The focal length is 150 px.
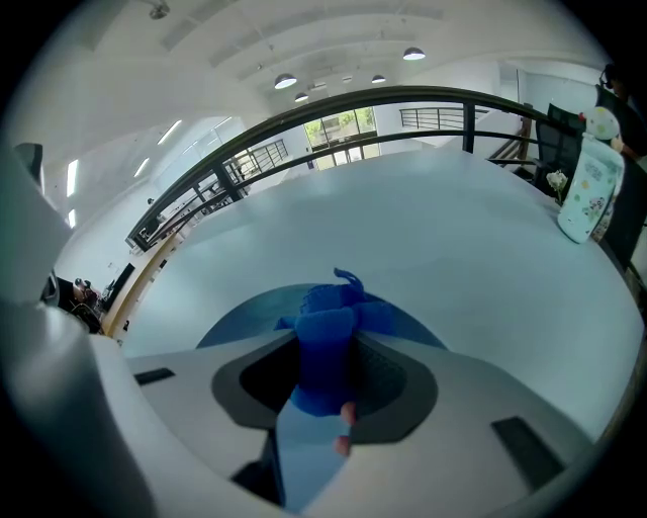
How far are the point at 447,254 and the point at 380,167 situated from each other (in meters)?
0.36

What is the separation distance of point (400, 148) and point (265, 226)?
6.93 metres

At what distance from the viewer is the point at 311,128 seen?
527.8cm

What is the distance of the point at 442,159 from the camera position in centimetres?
35.8

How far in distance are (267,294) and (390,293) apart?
0.426 ft

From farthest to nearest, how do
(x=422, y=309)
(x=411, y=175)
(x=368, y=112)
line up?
(x=368, y=112) → (x=411, y=175) → (x=422, y=309)

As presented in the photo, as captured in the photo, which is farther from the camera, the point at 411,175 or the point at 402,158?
the point at 402,158

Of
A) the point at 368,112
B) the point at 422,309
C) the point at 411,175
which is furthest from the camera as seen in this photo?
the point at 368,112

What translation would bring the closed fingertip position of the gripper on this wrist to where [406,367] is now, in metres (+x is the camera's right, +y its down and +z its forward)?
(0.042, -0.003, -0.057)

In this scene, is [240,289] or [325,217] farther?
[325,217]

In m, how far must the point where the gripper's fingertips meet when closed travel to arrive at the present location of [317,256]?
0.12

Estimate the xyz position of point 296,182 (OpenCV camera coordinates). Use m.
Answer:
(-0.096, -0.243, 0.514)

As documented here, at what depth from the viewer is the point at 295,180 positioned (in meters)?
0.53

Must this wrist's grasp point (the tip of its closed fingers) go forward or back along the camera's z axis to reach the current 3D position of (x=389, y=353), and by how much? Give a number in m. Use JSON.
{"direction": "back", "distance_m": 0.047}

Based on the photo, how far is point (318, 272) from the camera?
7.68 inches

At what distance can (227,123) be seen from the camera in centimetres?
333.7

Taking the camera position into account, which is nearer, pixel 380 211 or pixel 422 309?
pixel 422 309

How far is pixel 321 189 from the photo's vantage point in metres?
0.39

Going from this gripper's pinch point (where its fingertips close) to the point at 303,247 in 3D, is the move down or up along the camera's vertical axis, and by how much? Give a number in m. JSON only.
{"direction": "up", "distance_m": 0.057}

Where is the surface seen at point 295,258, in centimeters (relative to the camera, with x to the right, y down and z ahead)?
(-4.2, 1.3, 22.8)

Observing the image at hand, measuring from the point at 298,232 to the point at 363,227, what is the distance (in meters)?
0.12

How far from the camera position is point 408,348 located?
0.06 m

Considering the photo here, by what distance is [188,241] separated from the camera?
0.48 meters

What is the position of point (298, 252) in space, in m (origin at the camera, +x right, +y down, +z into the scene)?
(-0.039, 0.004, 0.235)

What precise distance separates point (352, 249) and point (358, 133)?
23.261ft

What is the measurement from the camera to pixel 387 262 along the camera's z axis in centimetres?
17.4

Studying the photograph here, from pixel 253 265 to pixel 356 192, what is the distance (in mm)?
263
